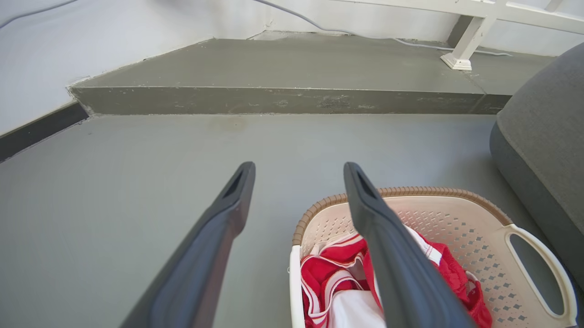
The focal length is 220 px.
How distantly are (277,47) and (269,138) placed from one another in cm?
31.0

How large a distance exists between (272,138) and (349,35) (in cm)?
50.6

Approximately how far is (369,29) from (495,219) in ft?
2.402

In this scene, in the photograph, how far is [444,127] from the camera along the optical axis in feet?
1.952

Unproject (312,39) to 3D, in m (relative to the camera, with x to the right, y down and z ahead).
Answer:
(0.067, -0.372, 0.708)

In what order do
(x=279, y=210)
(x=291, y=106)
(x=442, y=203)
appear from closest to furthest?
(x=442, y=203), (x=279, y=210), (x=291, y=106)

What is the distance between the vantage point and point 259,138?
513 mm

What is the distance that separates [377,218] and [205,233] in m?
0.056

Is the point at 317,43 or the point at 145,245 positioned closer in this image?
the point at 145,245

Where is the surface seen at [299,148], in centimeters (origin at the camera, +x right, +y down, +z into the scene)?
(1.9, -1.8, 50.5)

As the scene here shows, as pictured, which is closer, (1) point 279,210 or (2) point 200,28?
(1) point 279,210

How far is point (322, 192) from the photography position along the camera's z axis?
1.440ft

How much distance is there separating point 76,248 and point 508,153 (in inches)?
31.69

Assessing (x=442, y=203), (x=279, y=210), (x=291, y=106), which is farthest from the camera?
(x=291, y=106)

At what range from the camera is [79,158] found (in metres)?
0.437

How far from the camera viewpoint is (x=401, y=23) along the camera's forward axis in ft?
2.550

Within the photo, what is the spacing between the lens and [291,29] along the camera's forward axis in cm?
75.8

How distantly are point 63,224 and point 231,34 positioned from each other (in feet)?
2.095

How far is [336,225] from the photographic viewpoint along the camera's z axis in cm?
30.8

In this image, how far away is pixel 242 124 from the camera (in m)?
0.537

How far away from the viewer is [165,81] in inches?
19.46

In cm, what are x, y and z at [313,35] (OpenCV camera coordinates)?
(7.2, -40.0, 73.2)

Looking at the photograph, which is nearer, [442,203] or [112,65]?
[442,203]
